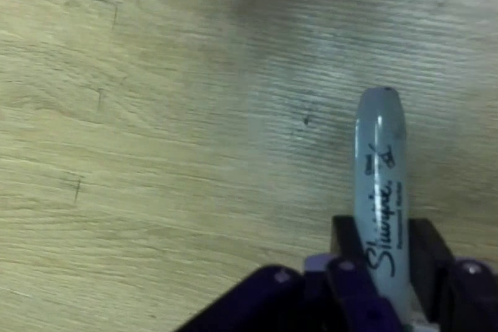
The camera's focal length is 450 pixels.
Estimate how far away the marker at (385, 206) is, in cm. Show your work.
Physical size ≈ 1.9 cm
Edges: (354, 208), (406, 205)
Size in the image = sqrt((406 - 354)^2 + (208 - 205)^2) = 52 px
Depth = focal length * physical size / size in the image = 450 * 1.9 / 52 = 16.4 cm
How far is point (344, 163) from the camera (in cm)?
27.9
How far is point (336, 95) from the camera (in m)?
0.280
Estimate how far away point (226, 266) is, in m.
0.291
